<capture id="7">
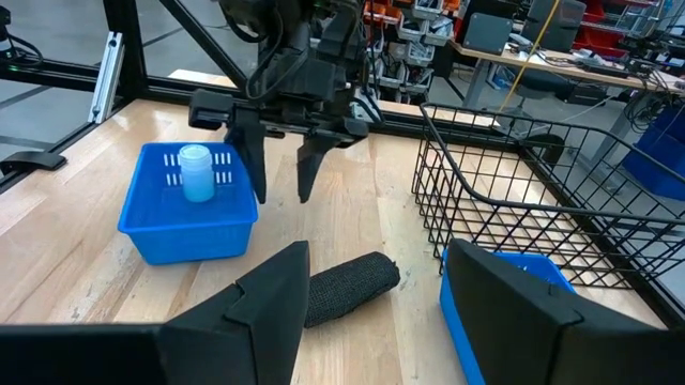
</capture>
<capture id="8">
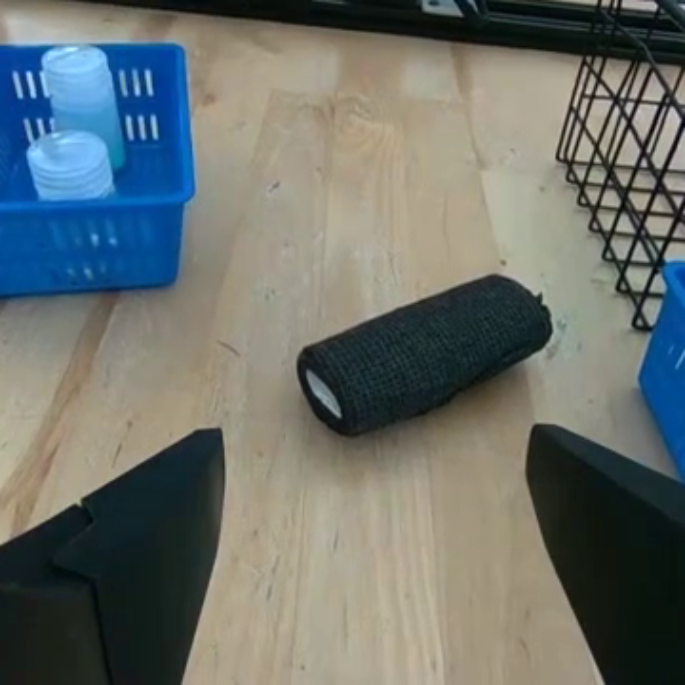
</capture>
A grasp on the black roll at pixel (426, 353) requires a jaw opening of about 4.2 cm.
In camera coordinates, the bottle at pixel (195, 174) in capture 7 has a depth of 38.5 cm.
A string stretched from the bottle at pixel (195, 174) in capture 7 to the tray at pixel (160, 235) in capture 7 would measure 10.8 cm.
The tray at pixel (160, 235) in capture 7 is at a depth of 29.4 cm.
